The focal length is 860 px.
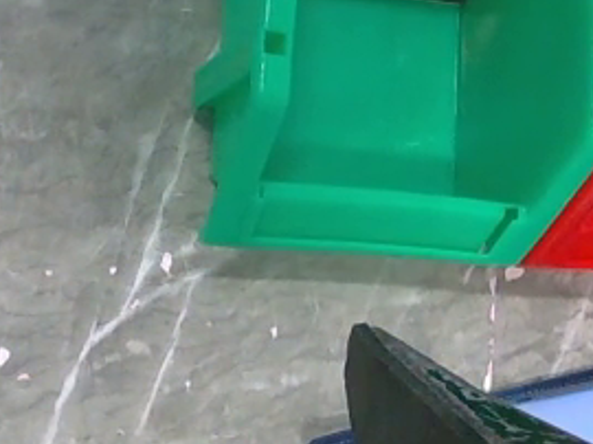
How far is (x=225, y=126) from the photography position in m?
0.28

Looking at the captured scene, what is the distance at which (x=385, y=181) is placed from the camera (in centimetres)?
34.6

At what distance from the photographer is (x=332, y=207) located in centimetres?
29.0

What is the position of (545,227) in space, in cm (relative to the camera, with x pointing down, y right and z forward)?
(0.2, 8.5, 31.5)

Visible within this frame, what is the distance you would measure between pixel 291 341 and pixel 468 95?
11.9 cm

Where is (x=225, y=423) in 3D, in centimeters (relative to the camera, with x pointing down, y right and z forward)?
(7.4, -2.7, 31.7)

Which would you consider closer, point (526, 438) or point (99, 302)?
point (526, 438)

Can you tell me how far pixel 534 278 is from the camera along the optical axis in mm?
370

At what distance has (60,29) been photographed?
0.988ft

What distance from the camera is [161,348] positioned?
30.9 centimetres

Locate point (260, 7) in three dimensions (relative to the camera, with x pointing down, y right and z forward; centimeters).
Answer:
(-6.1, -1.1, 24.9)

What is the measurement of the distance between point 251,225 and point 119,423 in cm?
8.7

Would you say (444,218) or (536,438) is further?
(444,218)

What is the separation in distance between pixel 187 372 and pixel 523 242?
0.421ft

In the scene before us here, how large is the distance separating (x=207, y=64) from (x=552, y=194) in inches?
4.89

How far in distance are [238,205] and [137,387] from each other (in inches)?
3.16

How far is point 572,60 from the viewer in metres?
0.30

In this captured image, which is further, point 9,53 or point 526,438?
point 9,53

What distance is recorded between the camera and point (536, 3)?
0.32 metres

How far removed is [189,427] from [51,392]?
0.172 feet

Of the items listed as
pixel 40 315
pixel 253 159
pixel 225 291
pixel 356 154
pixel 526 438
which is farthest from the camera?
pixel 356 154

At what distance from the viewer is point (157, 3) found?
316 mm

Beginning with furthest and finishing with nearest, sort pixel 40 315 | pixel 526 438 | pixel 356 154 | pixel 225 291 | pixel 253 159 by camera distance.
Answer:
pixel 356 154 → pixel 225 291 → pixel 40 315 → pixel 253 159 → pixel 526 438
